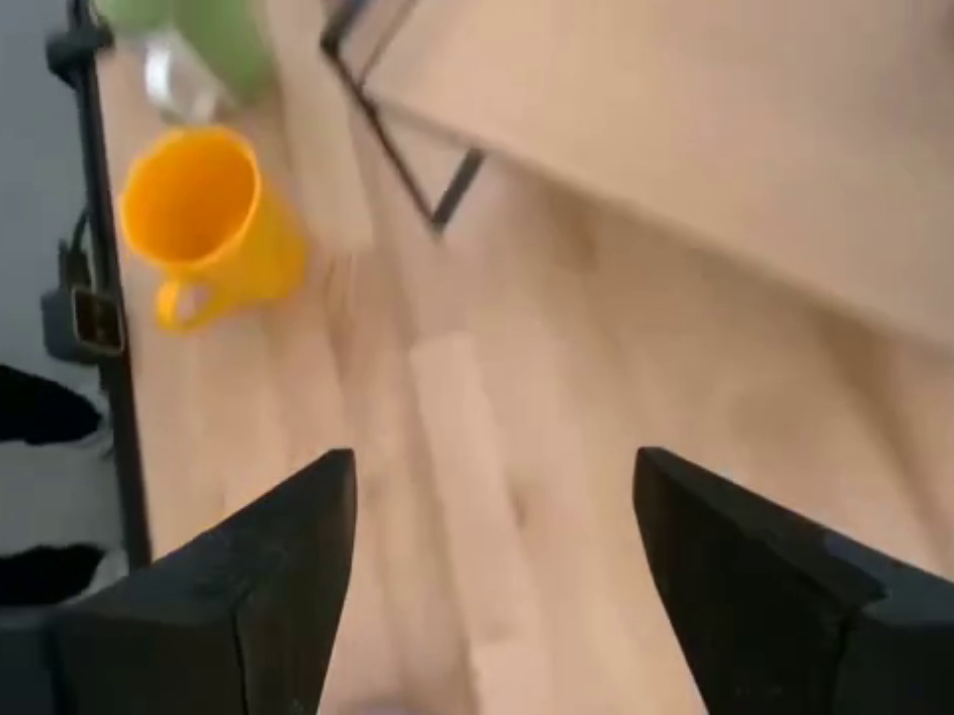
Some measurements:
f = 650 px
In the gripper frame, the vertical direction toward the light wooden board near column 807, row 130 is up.
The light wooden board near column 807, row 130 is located 241 mm from the end effector's fingertips.
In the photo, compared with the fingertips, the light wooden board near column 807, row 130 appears higher.
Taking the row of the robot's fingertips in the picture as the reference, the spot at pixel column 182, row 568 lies below it.
